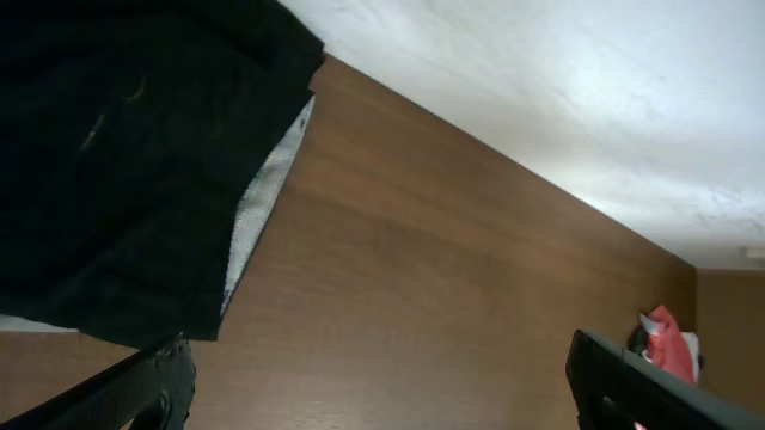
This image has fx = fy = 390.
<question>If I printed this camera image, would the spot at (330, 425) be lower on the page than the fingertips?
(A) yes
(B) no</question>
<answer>A</answer>
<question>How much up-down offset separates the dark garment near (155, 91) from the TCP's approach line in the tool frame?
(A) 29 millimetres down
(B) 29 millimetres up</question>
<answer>B</answer>
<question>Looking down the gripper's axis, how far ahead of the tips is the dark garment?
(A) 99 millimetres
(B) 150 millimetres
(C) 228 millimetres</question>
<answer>C</answer>
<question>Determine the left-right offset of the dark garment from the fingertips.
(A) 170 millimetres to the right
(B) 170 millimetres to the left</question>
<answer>B</answer>
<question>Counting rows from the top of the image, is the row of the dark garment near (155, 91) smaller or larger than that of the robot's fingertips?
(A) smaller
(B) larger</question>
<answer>A</answer>
